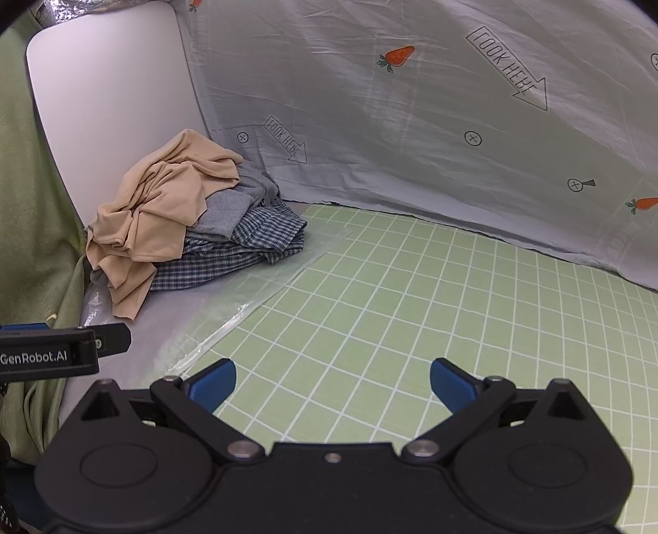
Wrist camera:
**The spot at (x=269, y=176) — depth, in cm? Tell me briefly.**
About 64.4 cm.

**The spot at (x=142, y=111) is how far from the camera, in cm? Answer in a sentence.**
It's 45.5 cm away.

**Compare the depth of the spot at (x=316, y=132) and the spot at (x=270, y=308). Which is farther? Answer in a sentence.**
The spot at (x=316, y=132) is more distant.

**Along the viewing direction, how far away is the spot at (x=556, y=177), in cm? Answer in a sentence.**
It's 36.8 cm away.

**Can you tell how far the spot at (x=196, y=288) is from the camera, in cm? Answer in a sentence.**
It's 43.9 cm away.

